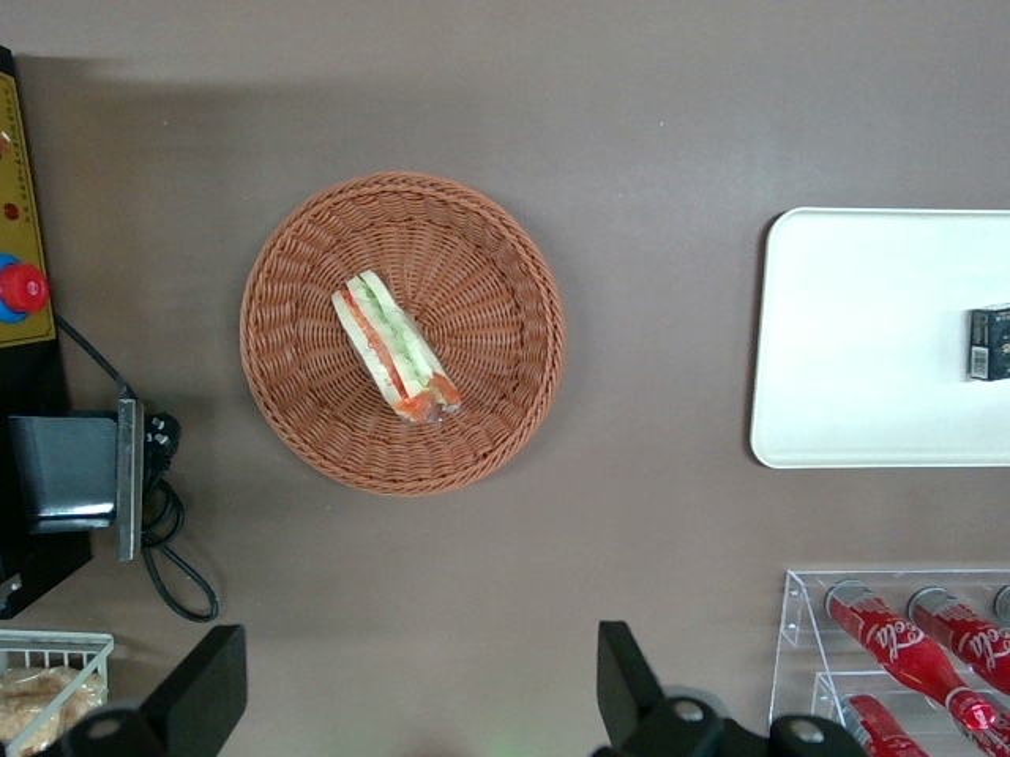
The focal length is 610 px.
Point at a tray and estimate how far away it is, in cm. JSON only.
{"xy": [864, 385], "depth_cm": 63.6}
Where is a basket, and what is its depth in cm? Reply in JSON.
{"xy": [461, 267], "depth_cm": 58.1}
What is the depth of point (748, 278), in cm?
61.1
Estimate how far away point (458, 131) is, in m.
0.573
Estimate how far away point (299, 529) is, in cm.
64.5
